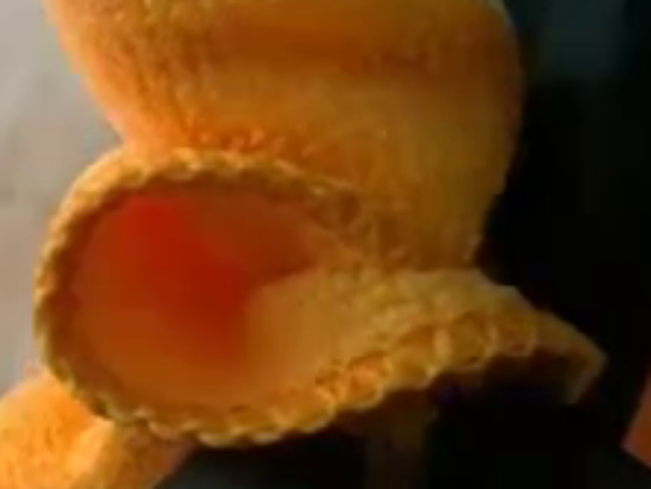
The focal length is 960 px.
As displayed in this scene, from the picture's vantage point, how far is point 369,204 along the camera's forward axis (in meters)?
0.083

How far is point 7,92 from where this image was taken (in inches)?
14.49

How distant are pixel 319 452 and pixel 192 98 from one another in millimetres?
32

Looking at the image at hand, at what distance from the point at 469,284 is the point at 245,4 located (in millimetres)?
30

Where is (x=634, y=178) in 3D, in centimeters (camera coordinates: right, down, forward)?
(2.8, -0.6, 8.9)

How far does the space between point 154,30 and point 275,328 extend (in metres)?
0.028

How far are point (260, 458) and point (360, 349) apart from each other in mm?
13

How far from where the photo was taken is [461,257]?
0.286 ft

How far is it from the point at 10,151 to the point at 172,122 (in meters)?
0.279

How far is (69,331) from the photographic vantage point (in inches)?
3.15

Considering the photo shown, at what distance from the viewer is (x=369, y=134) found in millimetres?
84

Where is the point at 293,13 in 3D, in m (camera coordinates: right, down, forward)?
(-0.003, -0.020, 0.081)

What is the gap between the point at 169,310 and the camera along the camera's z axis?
0.084 m

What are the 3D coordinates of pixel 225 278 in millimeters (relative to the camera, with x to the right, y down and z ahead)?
(-9, 3, 87)

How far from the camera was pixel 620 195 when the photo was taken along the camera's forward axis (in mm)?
90

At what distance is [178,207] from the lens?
0.085 meters

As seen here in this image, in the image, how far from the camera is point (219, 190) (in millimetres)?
83
